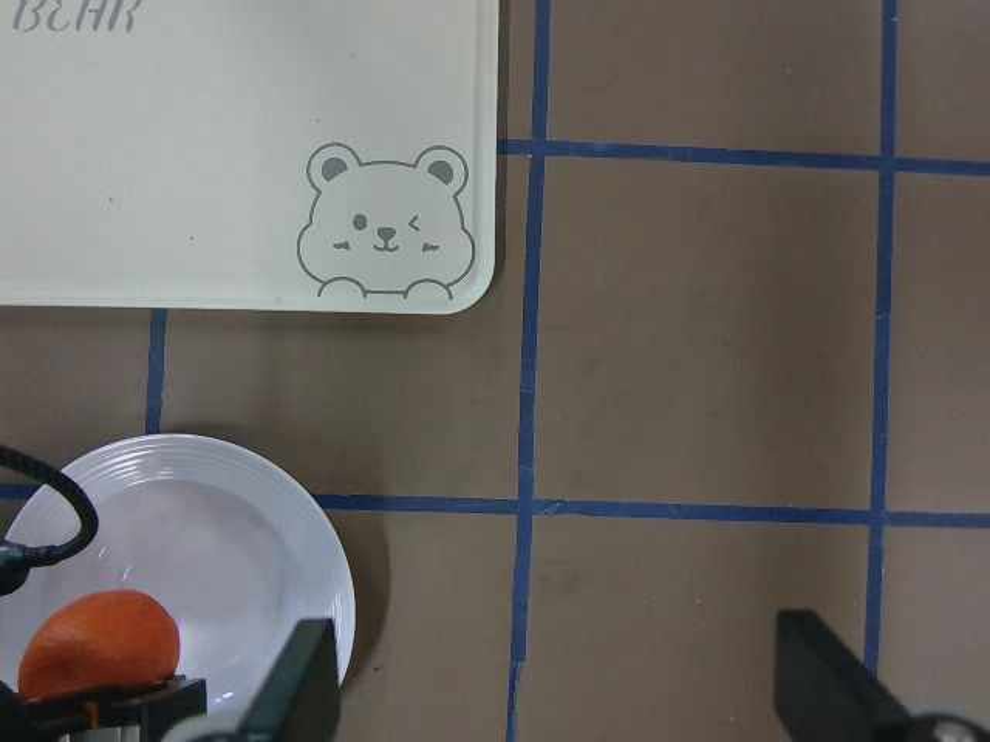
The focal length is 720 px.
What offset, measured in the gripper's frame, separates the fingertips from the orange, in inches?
8.1 inches left, 3.9 inches down, 7.5 inches forward
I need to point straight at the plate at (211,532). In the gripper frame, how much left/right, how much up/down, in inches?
7.8 inches left, 3.2 inches down
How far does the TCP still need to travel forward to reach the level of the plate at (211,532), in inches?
About 11.7 inches
